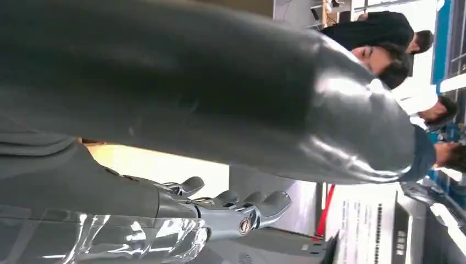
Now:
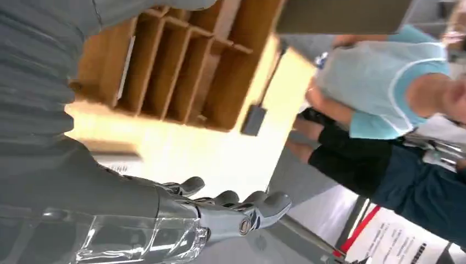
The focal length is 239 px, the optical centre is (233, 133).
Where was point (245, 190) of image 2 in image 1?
hidden
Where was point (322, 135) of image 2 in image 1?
hidden
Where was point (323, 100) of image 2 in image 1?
hidden
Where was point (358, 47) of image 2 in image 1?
hidden
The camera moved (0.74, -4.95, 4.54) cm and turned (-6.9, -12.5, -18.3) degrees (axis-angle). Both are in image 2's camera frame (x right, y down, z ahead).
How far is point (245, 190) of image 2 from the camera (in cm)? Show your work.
Same point in image 1: hidden, so can't triangulate
Estimated depth ≈ 66.7 cm
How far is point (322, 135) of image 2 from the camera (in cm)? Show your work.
Same point in image 1: hidden, so can't triangulate
Estimated depth ≈ 162.8 cm
